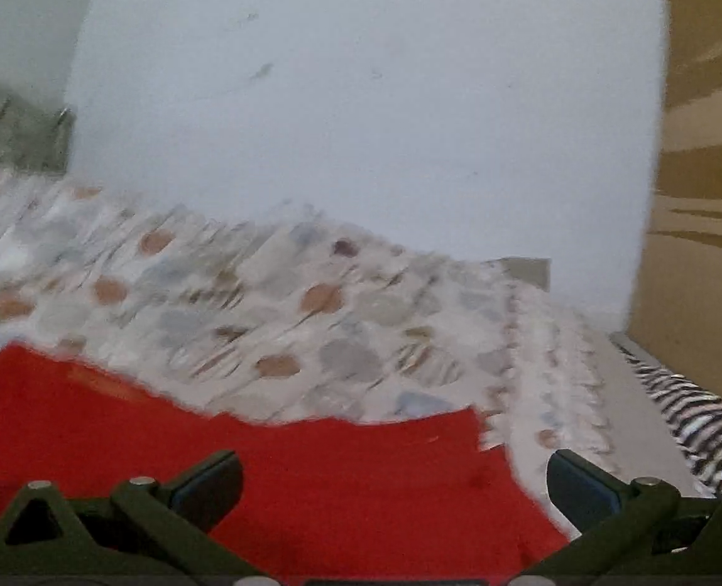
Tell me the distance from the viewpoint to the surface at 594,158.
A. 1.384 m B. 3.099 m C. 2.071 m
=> A
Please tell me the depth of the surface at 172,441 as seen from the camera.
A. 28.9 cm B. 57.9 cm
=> A
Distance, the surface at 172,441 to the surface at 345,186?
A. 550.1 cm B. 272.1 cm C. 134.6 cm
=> C
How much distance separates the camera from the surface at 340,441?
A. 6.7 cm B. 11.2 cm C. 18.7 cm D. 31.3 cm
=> D
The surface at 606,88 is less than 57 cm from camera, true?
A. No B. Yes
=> A
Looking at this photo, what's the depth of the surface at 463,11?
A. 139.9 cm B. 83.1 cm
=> A
